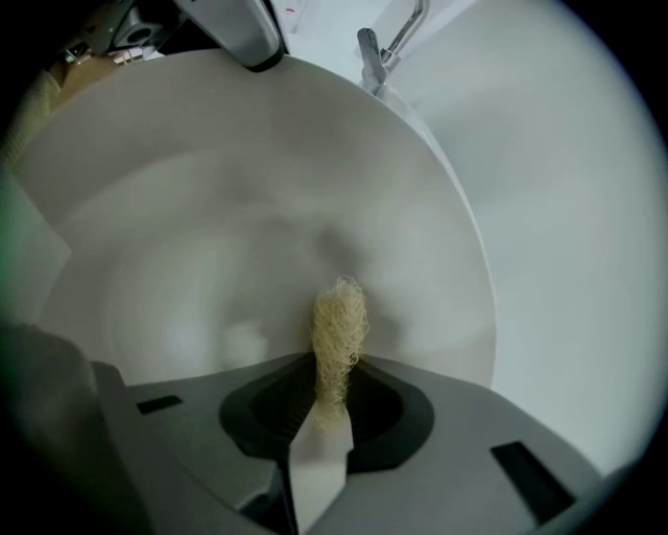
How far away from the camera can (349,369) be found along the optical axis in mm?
93

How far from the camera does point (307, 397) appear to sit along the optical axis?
0.283 feet

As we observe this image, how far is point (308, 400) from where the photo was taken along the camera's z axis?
0.286 feet

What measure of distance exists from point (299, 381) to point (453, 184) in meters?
0.333

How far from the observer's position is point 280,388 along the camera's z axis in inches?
2.45

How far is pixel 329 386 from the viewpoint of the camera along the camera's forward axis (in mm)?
92

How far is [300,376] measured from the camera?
8.0 cm

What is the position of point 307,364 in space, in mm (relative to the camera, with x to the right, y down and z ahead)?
(-16, 60, 91)

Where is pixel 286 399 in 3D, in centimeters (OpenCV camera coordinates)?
(-2.3, 6.6, 6.5)

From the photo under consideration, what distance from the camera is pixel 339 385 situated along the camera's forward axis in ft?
0.298

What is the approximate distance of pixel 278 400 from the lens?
0.059 metres

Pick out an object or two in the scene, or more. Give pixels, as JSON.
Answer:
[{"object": "straw-coloured loofah scrubber", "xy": [339, 325]}]
